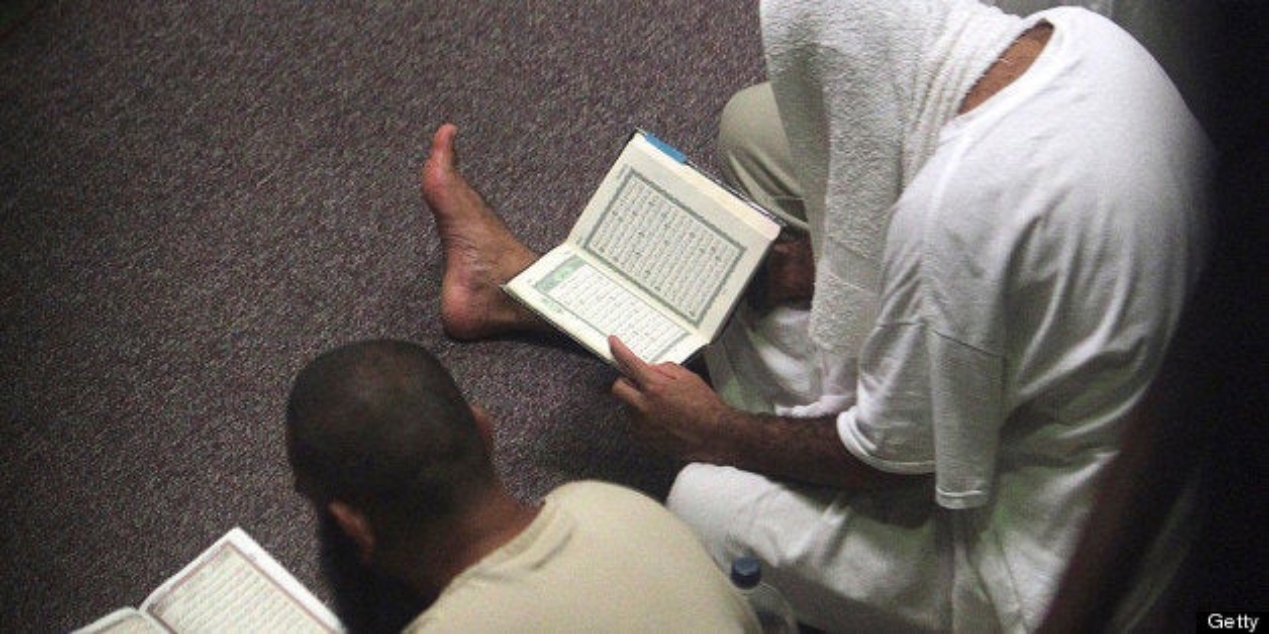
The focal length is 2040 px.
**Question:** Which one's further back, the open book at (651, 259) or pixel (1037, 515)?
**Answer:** open book at (651, 259)

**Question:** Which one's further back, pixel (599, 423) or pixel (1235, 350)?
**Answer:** pixel (599, 423)

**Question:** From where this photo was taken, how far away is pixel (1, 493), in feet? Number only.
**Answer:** 7.5

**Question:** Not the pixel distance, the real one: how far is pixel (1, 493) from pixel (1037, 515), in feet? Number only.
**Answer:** 3.8

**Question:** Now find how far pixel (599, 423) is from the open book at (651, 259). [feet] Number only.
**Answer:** 0.7

